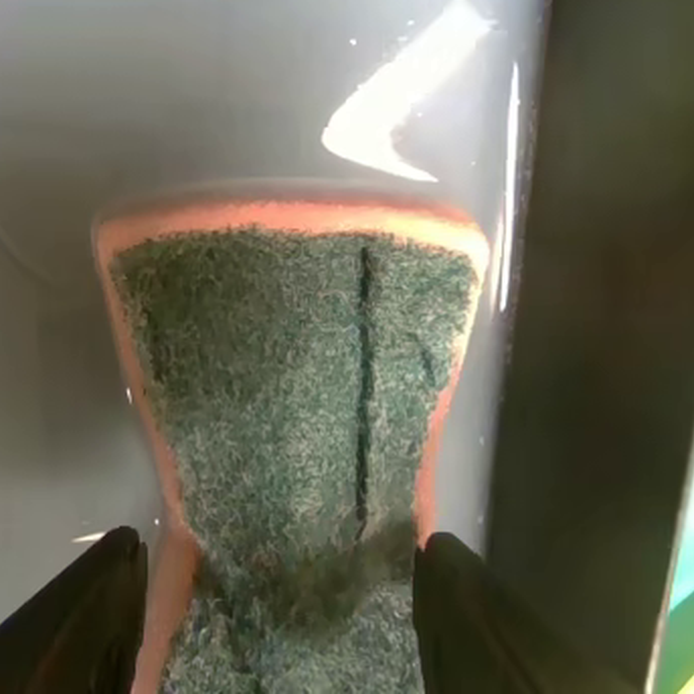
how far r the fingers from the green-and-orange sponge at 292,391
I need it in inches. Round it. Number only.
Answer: 1
